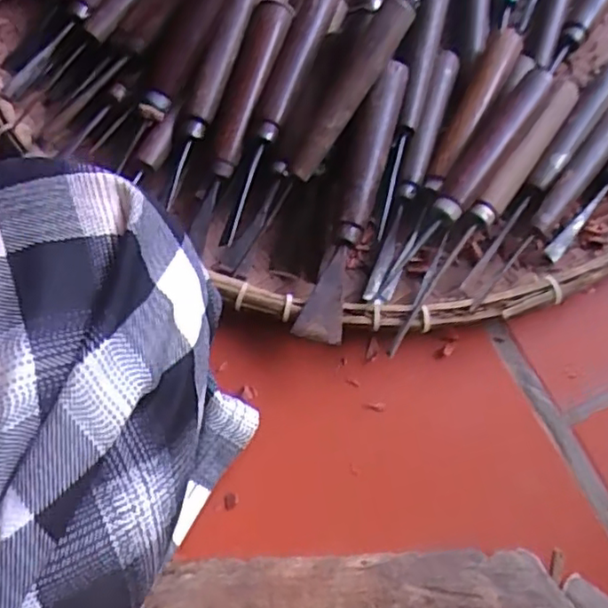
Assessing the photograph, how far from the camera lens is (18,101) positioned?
393 mm

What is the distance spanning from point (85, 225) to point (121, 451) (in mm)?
87

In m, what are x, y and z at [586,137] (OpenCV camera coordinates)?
(0.173, -0.102, 0.383)

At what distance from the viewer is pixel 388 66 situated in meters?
0.358

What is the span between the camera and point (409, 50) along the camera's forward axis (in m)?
0.380

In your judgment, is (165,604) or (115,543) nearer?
(115,543)

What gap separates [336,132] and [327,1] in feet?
0.313

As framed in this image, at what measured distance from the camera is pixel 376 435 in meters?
0.354

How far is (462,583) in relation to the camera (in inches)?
11.59

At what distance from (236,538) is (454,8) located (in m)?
0.364

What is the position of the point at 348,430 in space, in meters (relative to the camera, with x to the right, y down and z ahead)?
(0.025, 0.070, 0.355)

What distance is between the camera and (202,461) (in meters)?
0.332

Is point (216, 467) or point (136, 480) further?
point (216, 467)

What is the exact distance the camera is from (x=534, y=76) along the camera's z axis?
14.81 inches

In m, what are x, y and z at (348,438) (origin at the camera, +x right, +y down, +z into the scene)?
(0.025, 0.074, 0.353)

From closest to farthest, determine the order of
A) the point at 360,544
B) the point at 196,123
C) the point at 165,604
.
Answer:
the point at 165,604 → the point at 360,544 → the point at 196,123

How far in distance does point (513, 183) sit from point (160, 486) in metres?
0.262

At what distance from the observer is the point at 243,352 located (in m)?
0.361

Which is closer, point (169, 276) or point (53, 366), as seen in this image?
point (53, 366)

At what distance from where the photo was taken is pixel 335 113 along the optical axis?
34.9cm

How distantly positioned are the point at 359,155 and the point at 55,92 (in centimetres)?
19.5

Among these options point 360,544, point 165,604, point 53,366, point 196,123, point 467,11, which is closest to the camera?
point 53,366

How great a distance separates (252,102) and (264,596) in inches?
10.49
